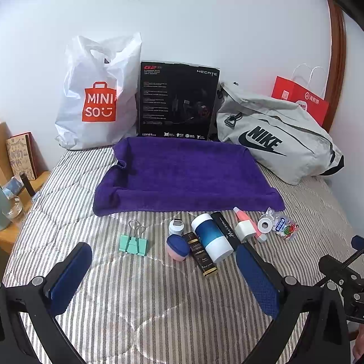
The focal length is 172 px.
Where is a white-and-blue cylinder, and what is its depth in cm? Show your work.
Location: (210, 237)
Edge pixels: (201, 243), (221, 231)
Span in the image = sqrt((221 - 201)^2 + (243 - 231)^2) = 23 px
True span ≈ 3.5 cm
Distance from the camera = focal length * true span / span in the image = 172 * 3.5 / 23 = 26.2 cm
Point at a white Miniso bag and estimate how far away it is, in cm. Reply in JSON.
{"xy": [97, 94], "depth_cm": 33.4}
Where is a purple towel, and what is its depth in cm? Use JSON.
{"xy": [183, 174], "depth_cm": 38.5}
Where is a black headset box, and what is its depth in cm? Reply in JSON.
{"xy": [177, 102], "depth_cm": 42.2}
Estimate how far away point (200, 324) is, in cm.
17.5
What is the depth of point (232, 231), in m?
0.28
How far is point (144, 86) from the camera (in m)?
0.39
